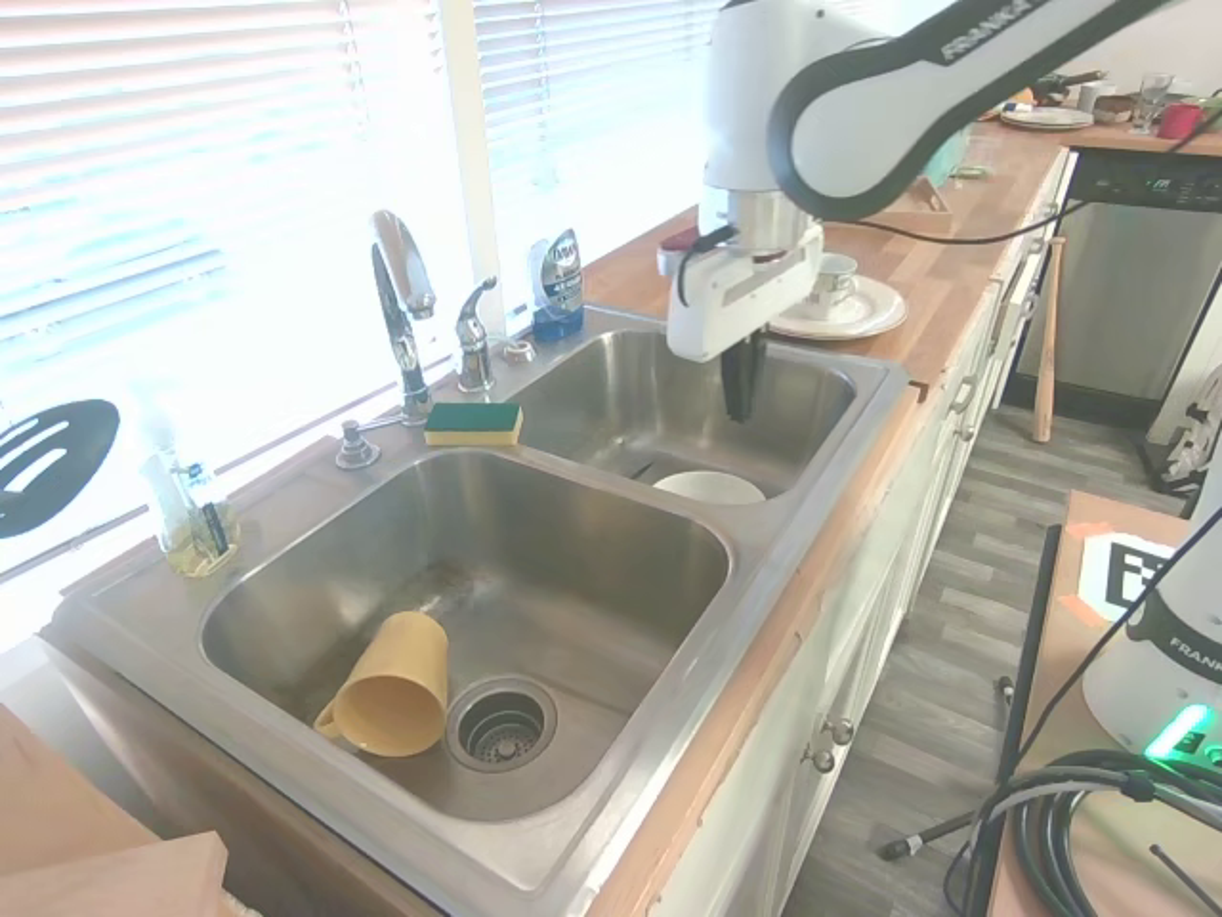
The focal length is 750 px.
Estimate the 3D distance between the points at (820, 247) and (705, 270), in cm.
17.0
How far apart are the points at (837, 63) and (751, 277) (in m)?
0.200
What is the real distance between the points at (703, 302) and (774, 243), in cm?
7.9
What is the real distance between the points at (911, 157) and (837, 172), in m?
0.043
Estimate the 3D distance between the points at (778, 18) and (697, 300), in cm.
19.9
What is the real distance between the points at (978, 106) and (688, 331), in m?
0.247
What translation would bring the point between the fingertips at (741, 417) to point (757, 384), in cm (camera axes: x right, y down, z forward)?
1.1, -3.0, -2.0
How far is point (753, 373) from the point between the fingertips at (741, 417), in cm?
5.2
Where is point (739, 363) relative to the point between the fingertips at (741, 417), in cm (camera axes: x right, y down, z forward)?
-1.1, -4.6, -5.1
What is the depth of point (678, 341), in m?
0.610
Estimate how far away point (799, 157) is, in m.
0.471
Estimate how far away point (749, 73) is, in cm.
53.8
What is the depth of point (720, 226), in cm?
60.4
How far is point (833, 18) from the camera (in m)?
0.527
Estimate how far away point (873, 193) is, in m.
0.469
